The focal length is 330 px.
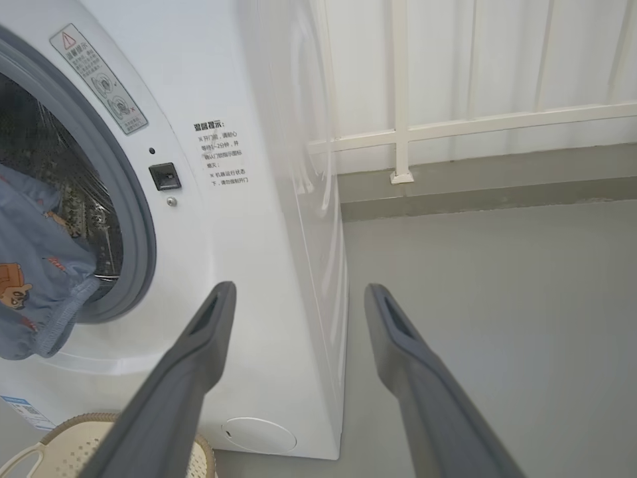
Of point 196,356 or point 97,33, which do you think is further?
point 97,33

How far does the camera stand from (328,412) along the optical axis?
0.386m

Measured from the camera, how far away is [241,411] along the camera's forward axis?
1.321 feet

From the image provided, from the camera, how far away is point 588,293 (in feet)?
2.220

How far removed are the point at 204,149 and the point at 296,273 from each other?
0.123 meters

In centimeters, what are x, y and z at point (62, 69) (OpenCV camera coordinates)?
(-18.8, -12.5, 21.8)

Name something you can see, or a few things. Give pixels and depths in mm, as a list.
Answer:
- white railing (503, 119): 938 mm

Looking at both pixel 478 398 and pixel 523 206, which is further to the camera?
pixel 523 206

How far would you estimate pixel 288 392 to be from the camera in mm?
369

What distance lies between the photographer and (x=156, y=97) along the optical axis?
0.206 metres

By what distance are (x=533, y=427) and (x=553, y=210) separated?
686 mm

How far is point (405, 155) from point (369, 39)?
0.338 m

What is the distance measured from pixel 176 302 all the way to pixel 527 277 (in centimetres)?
73.2

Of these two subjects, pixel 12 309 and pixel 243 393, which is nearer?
pixel 12 309

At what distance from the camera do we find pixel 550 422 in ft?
1.567

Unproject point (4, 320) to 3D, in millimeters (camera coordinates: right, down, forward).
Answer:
(-306, 81, 285)

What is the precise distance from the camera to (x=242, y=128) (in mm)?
212

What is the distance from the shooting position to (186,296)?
0.331 metres
